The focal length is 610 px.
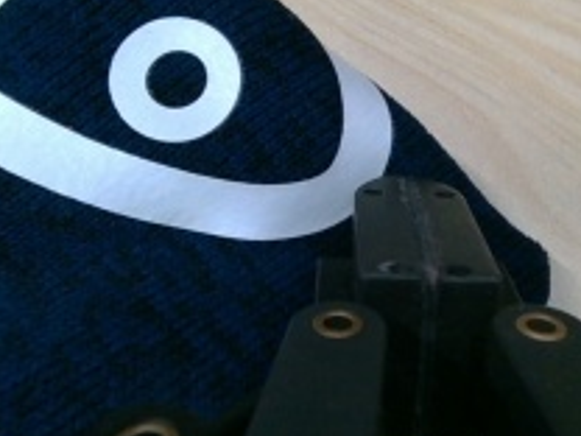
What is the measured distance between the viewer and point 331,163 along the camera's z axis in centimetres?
11.2

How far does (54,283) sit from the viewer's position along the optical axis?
0.339ft

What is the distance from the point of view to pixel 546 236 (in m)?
0.120

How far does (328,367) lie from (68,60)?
0.089 m

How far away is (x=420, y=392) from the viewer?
7.7 cm

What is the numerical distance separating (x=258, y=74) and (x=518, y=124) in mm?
59

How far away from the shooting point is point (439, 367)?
7.6cm

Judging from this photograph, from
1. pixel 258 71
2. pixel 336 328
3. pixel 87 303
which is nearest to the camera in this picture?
pixel 336 328

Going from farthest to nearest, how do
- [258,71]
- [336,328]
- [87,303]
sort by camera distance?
1. [258,71]
2. [87,303]
3. [336,328]

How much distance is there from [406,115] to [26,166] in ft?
0.241

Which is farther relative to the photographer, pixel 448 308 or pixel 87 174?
pixel 87 174

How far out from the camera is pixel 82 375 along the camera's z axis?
0.095m

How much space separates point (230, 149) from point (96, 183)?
25 mm

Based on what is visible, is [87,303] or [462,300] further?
[87,303]

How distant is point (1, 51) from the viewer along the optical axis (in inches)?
4.94

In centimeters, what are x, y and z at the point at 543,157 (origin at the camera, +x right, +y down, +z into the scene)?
(5.5, -1.3, 12.7)

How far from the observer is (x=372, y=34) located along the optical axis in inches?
5.79

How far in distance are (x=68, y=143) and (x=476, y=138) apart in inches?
3.30

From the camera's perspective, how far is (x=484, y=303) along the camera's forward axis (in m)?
0.074

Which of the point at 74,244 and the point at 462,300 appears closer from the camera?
the point at 462,300

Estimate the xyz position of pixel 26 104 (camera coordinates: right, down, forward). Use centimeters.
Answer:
(-5.1, -2.2, 12.2)

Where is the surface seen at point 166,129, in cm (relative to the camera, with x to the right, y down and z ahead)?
(-2.3, -1.7, 11.5)

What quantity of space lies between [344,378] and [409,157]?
0.200 ft
